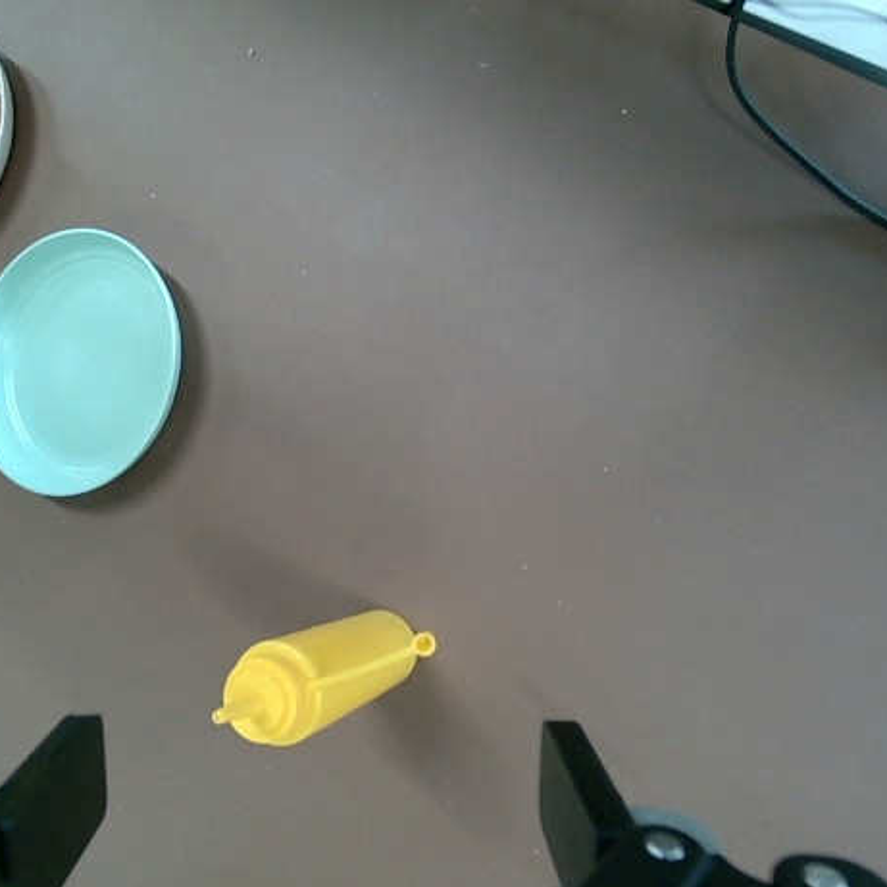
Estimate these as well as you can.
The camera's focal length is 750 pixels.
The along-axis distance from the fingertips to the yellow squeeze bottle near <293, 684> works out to 15.7 cm.
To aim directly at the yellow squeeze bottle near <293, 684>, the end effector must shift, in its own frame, down.
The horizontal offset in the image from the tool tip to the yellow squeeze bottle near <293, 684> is 2.5 cm to the left.
